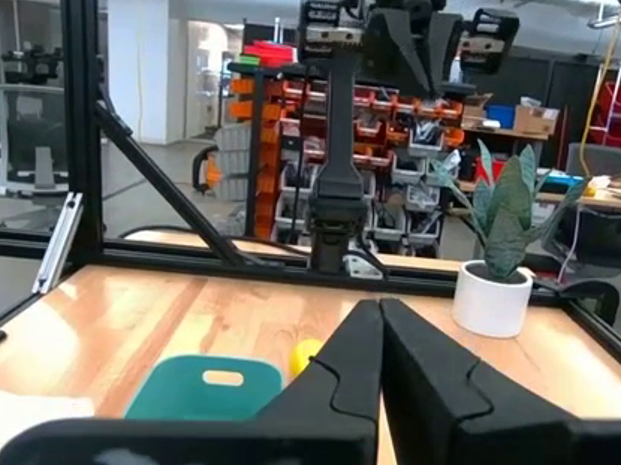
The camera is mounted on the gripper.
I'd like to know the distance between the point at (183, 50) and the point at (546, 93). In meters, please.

3.47

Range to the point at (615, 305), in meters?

0.71

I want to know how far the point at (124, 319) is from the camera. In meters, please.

0.58

